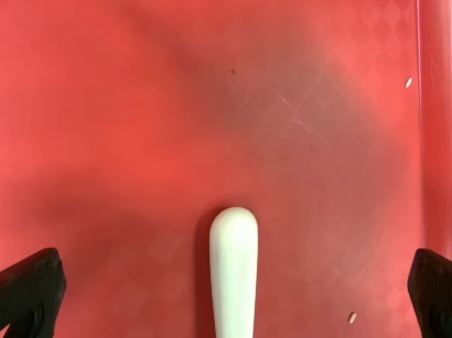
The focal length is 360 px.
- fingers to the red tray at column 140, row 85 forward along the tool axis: 59 millimetres
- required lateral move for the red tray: left
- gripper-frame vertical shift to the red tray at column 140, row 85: up: 32 millimetres
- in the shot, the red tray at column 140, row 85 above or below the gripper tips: above
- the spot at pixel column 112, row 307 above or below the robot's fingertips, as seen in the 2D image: below
